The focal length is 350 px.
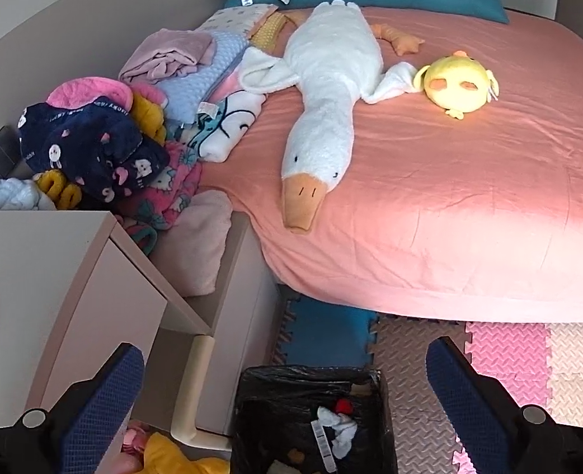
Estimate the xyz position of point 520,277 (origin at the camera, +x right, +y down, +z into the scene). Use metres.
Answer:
(0.539, 0.092, 0.678)

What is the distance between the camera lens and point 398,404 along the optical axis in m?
0.810

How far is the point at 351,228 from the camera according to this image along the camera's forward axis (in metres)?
0.694

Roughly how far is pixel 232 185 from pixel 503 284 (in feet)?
2.206

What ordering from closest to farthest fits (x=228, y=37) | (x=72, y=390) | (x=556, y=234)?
(x=72, y=390)
(x=556, y=234)
(x=228, y=37)

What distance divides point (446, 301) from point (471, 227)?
0.268 meters

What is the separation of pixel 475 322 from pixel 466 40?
1.039 m

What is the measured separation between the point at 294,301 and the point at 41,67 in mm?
989

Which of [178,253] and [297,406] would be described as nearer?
[178,253]

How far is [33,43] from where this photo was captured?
555 millimetres

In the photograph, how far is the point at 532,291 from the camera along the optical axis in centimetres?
70.3

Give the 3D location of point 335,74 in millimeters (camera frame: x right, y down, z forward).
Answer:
(105, -385, 746)

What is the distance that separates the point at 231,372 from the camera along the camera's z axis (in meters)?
0.673

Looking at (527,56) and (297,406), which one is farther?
(527,56)

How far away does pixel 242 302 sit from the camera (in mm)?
724

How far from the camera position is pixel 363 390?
0.785 metres

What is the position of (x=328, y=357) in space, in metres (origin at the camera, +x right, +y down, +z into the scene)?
(0.107, 0.344, 0.938)

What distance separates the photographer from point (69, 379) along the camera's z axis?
0.868ft

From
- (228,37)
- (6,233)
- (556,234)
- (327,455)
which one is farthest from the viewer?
(228,37)

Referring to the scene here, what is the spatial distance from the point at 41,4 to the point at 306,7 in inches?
47.30

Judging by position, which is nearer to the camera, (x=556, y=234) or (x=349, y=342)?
(x=556, y=234)

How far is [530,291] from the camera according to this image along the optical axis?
2.318 feet

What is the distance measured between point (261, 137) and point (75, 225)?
1.765 ft
